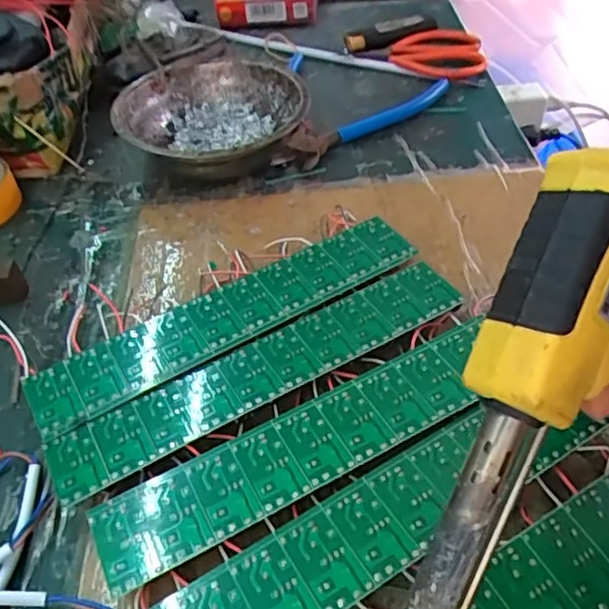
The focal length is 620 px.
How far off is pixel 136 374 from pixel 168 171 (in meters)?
0.18

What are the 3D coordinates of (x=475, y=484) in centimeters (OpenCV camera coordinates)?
(4.8, 5.1, 17.5)

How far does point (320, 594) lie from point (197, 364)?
0.12m

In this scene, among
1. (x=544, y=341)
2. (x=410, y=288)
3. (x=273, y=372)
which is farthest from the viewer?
(x=410, y=288)

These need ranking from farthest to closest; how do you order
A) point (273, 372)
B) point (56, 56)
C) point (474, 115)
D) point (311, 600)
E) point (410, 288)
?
point (474, 115)
point (56, 56)
point (410, 288)
point (273, 372)
point (311, 600)

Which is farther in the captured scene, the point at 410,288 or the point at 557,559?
the point at 410,288

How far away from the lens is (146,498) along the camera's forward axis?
24.5cm

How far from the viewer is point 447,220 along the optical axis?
1.216ft

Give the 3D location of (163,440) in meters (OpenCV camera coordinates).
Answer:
(-0.059, 0.057, 0.261)

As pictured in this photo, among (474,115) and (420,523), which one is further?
(474,115)

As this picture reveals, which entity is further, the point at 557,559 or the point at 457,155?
the point at 457,155

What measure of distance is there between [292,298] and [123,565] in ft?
0.47

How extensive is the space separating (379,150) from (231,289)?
0.17m

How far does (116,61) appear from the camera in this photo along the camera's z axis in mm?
506

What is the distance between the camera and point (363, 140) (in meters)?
0.44

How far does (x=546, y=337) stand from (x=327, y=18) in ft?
1.60

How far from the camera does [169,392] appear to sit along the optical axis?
278mm

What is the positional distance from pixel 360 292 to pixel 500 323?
0.460 feet

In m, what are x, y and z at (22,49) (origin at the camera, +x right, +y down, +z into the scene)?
(-0.181, -0.163, 0.397)

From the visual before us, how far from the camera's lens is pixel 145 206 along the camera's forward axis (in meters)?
0.40

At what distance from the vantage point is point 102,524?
0.24 m

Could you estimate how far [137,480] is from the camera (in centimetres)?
25.2

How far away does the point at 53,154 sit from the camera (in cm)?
41.8
